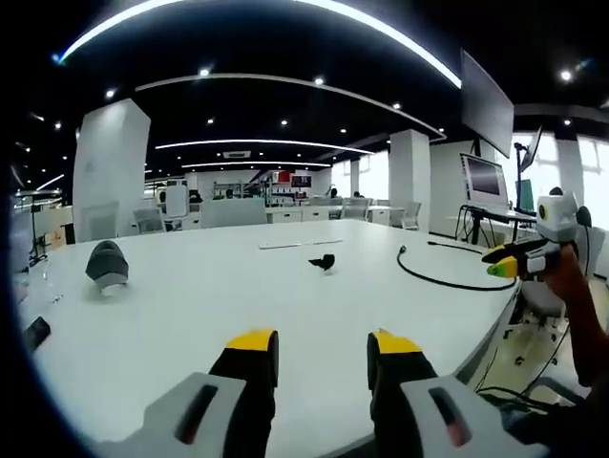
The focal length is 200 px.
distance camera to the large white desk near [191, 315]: 24.4 cm.
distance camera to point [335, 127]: 465.5 cm.
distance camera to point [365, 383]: 13.4 cm.
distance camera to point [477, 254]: 45.9 cm.
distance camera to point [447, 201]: 432.6 cm.
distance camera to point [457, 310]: 21.9 cm.
